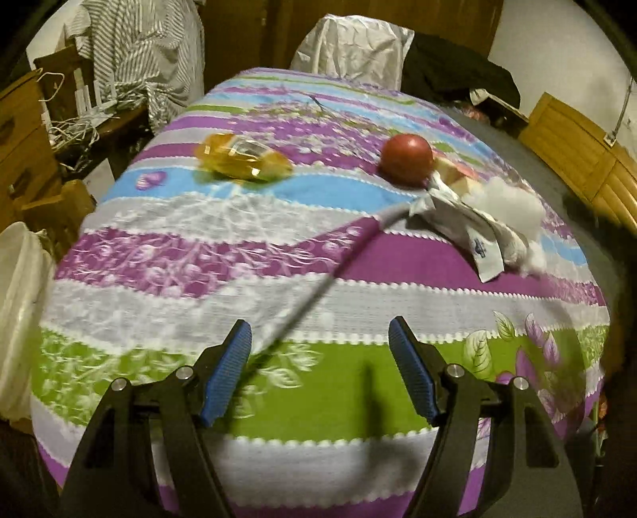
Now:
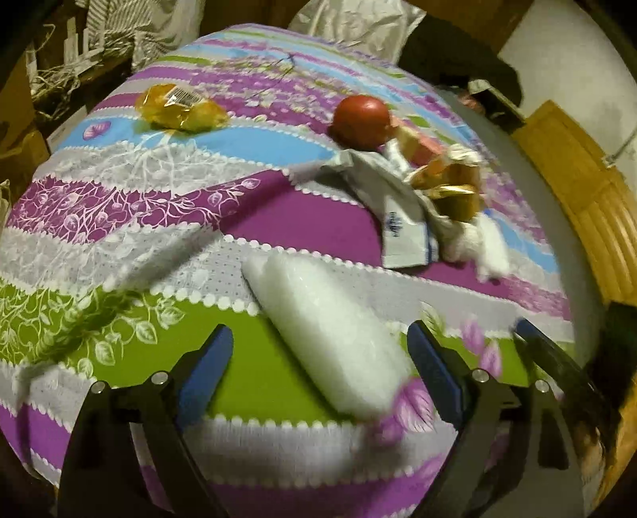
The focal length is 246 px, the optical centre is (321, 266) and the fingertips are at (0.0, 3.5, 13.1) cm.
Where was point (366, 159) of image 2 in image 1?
[445, 199]
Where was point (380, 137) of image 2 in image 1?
[424, 171]
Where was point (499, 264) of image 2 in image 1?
[542, 267]
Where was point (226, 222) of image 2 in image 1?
[339, 268]
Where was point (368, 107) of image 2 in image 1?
[412, 145]
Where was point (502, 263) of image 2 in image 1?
[543, 265]
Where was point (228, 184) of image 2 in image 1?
[334, 233]
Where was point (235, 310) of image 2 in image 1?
[366, 343]
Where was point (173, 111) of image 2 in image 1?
[241, 161]
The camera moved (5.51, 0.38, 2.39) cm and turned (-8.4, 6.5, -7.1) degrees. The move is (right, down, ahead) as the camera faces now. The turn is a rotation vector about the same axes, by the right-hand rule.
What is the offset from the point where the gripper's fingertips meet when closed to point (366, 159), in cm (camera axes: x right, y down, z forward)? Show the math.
Match in image 1: (445, 199)
Lens distortion: too large to triangulate
Estimated depth ≈ 19.8 cm
Right of the camera ≈ 4.0 cm
Down from the camera ≈ -9.3 cm
From the fingertips = (right, down, depth) − fingertips = (4.0, -9.3, 19.8) − (0.0, 3.5, 13.1) = (4.0, -12.8, 6.7) cm
If I closed now, would that point be between the fingertips? no
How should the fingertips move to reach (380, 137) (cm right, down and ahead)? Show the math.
Match in image 1: (424, 171)
Lens distortion: too large to triangulate
Estimated depth ≈ 26.5 cm
Right of the camera ≈ 7.3 cm
Down from the camera ≈ -15.7 cm
From the fingertips = (right, down, depth) − fingertips = (7.3, -15.7, 26.5) − (0.0, 3.5, 13.1) = (7.3, -19.2, 13.4) cm
If I closed now, would that point be between the fingertips? no
